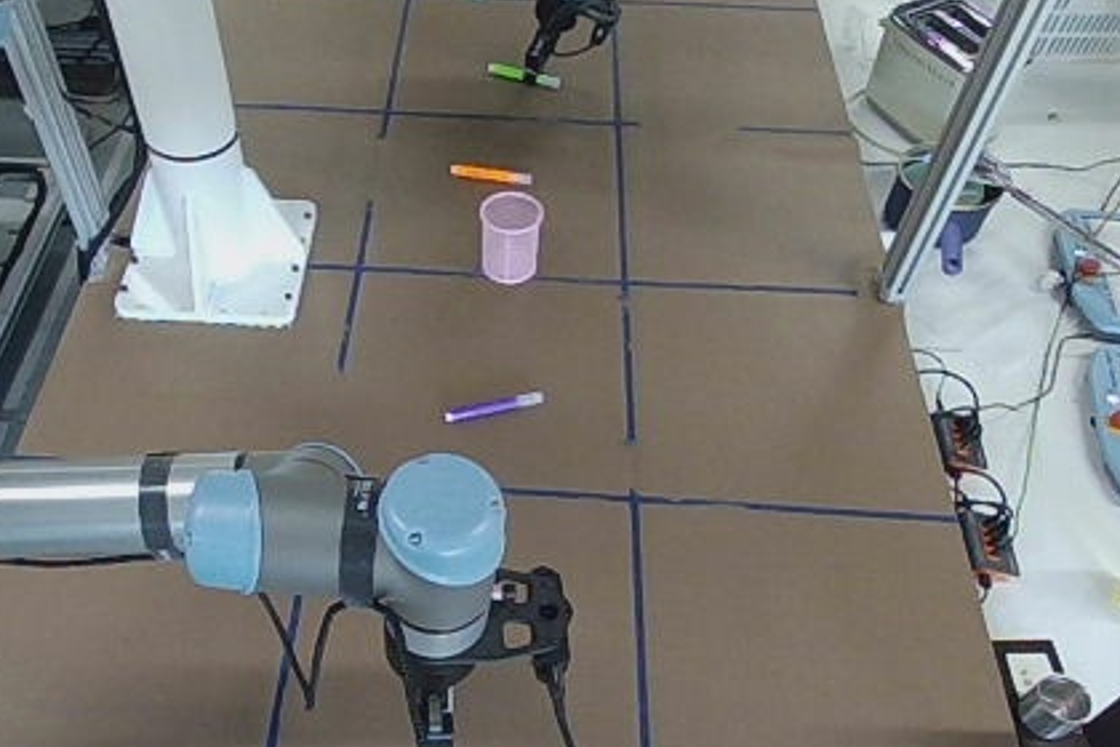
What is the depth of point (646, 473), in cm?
126.7
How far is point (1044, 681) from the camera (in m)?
1.11
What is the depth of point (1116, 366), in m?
1.47
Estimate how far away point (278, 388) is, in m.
1.35
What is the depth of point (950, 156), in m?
1.24
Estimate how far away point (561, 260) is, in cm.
149.9
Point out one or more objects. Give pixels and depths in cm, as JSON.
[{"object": "blue saucepan with lid", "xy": [969, 204], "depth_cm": 162.4}, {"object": "silver toaster", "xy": [926, 46], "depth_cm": 177.0}, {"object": "aluminium frame post", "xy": [1006, 68], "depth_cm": 113.0}, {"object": "small metal cup", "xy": [1054, 708], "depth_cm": 108.8}]
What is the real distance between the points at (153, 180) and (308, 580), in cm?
97.4
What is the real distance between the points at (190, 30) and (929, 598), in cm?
108.8
